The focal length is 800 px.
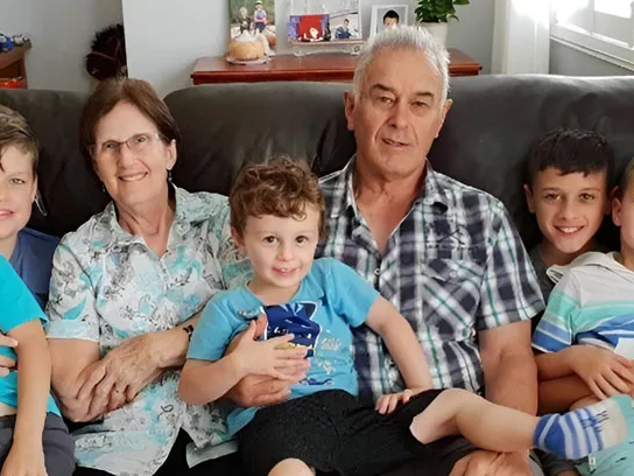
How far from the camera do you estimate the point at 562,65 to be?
363cm

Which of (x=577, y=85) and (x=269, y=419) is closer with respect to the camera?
(x=269, y=419)

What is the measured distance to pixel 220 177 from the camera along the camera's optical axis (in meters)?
1.84

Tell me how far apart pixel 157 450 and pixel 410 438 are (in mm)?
497

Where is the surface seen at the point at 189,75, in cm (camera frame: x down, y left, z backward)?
(-83, 65, -404)

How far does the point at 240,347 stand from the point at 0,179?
0.61 metres

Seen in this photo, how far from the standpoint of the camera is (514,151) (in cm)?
186

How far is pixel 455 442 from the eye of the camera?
1.51m

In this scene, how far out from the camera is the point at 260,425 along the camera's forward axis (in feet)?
4.80

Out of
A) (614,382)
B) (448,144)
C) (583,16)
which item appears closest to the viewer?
(614,382)

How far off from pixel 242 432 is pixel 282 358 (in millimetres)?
170

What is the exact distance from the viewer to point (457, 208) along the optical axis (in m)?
1.73

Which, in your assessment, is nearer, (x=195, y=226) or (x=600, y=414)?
(x=600, y=414)

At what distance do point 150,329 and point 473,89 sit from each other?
93 centimetres

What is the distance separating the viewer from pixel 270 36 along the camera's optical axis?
13.2 feet

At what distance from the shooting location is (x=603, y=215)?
177 centimetres

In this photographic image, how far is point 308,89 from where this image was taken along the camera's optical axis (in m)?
1.94

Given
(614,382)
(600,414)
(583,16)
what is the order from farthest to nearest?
(583,16)
(614,382)
(600,414)

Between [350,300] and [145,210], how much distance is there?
465 millimetres

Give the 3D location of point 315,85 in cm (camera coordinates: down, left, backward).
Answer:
(-37, 0, -196)

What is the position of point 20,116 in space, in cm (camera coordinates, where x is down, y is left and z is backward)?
(-27, 65, -171)

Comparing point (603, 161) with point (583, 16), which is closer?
point (603, 161)

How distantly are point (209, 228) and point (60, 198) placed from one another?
36 cm
